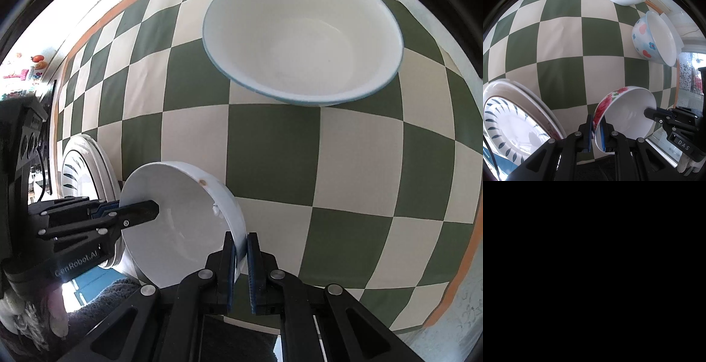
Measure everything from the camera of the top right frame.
What's the distance from my viewpoint to the spot at (x=590, y=101) (millimeters)? Tell me briefly. Roughly 133 mm from the viewpoint.
How far into the scene is the spot at (x=646, y=71), counting from the camera (millimeters)? Tell me briefly. The spot at (x=646, y=71) sits about 156 mm away.
Determine whether the checked tablecloth @ (x=561, y=55) or the spot at (x=640, y=54) is closer to the camera. Tell me briefly. The checked tablecloth @ (x=561, y=55), by the look of it.
What is the distance between the camera and the spot at (x=600, y=60) (millimeters)? Tell me briefly. That's 124 mm.
Calculate the distance from the spot at (x=555, y=27) to the checked tablecloth @ (x=561, y=55). In millimeters, please. Tell me briefly. Roughly 53 mm in a straight line.
If I'm looking through this camera, how far away is the spot at (x=577, y=134) (millimeters)? Tell me briefly. 75 mm.
How far off is the spot at (x=577, y=134) from the spot at (x=640, y=54) (millimeters)? Tell me briefly. They're about 171 mm apart.
